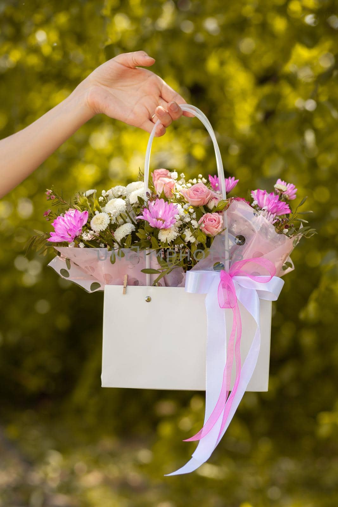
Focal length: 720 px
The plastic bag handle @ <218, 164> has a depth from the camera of 40.4 inches.
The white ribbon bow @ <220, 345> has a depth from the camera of 38.9 inches.
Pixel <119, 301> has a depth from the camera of 39.8 inches.
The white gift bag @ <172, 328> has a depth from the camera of 39.8 inches.
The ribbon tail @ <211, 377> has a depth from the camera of 38.9 inches.
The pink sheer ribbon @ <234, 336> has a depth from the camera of 39.5 inches.
